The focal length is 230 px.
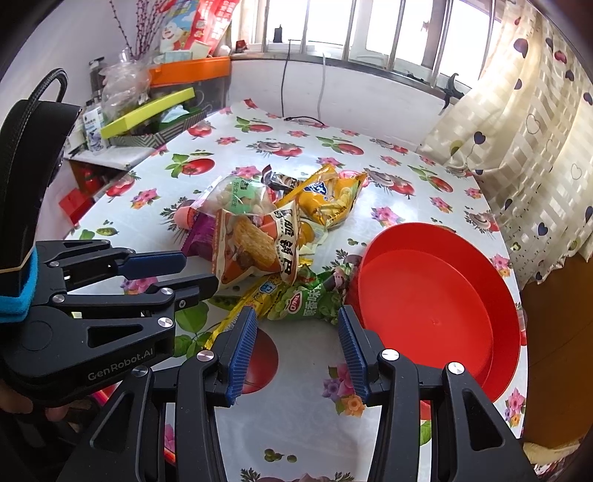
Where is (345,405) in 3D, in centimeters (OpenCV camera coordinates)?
(4.2, 13.1, 16.0)

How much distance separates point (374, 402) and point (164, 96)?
36.51 inches

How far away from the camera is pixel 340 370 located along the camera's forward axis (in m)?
0.182

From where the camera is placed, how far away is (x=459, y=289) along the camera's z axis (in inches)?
9.53

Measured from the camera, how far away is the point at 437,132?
511 mm

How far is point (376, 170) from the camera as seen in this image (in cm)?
44.1

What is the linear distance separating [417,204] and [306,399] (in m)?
0.369

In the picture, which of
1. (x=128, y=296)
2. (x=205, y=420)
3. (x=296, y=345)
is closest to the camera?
(x=205, y=420)

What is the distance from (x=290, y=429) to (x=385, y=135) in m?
0.758

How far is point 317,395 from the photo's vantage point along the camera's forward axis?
0.165 m

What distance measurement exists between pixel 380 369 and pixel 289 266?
0.135 metres

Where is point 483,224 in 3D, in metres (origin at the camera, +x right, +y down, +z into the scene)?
(0.401, -0.060, 0.364)

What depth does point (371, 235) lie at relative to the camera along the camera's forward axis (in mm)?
300

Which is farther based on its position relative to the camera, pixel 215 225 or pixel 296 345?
pixel 215 225

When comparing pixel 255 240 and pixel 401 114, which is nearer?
pixel 255 240

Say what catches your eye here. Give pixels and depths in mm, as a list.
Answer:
- red basin (437, 312): 220 mm

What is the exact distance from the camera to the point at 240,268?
20.0 cm

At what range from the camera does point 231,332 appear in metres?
0.094
